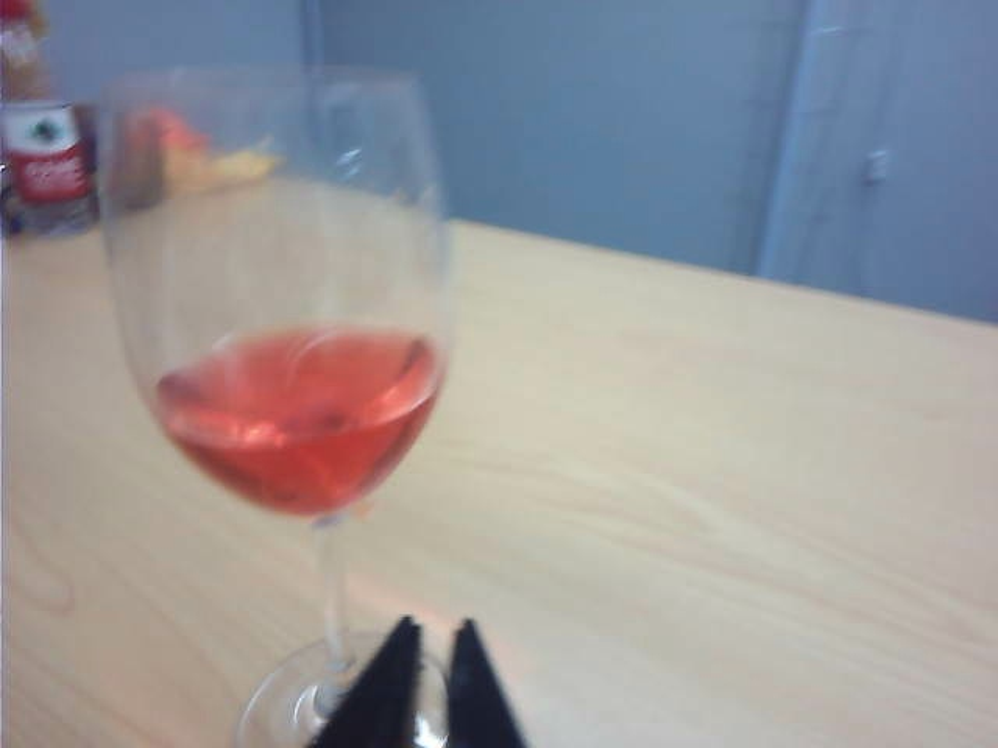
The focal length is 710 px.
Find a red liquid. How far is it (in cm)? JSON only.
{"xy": [300, 416], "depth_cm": 16.3}
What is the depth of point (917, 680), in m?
0.267
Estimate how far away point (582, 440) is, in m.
0.415
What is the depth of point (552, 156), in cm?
218.2
